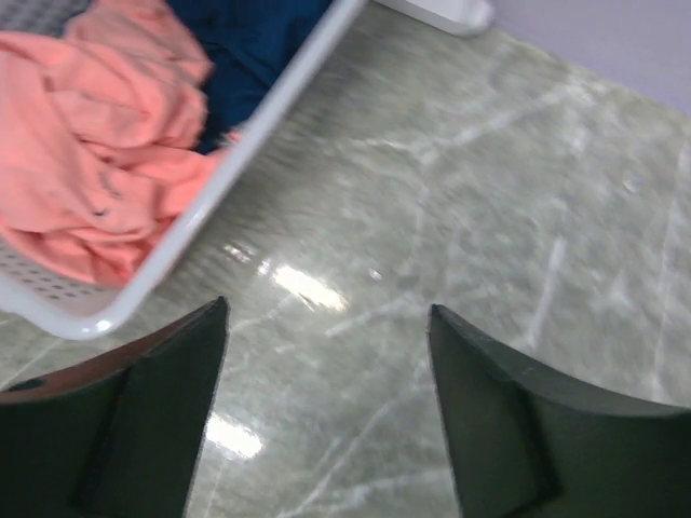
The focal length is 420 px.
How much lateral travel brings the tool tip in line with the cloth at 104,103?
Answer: 16.3 centimeters to the left
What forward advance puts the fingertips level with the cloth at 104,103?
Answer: Approx. 18.7 centimeters
